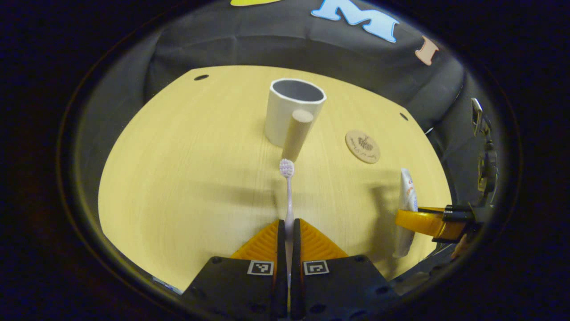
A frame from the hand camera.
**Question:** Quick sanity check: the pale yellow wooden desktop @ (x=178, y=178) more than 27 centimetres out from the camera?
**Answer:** No.

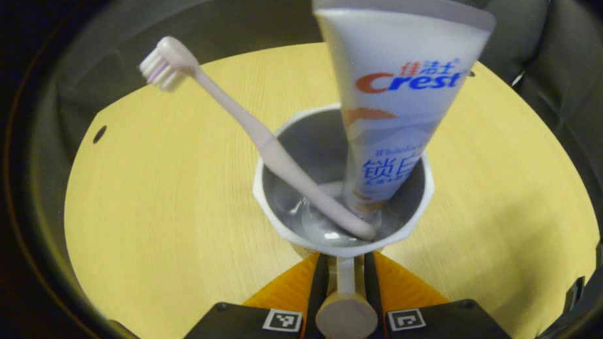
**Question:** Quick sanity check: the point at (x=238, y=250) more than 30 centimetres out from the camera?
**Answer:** No.

